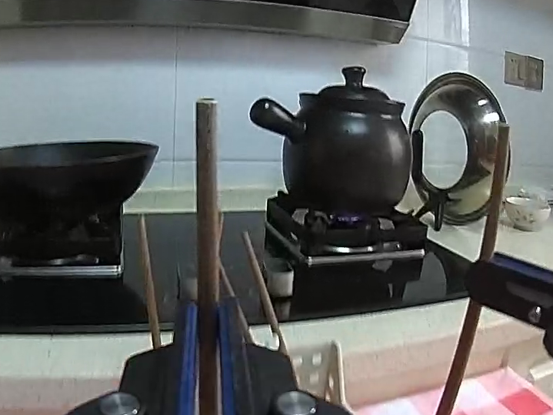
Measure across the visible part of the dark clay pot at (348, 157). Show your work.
Actual size ~ 19.3 cm
Edges: (320, 92), (364, 214)
Size in pixels = sqrt((364 - 320)**2 + (214 - 92)**2) = 130 px
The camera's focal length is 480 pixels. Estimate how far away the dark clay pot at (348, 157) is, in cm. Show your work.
Depth = focal length * actual size / size in pixels = 480 * 19.3 / 130 = 71.3 cm
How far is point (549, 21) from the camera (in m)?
1.084
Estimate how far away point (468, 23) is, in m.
1.038
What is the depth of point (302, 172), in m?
0.695
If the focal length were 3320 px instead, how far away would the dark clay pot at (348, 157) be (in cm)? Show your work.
Depth = focal length * actual size / size in pixels = 3320 * 19.3 / 130 = 492.9 cm
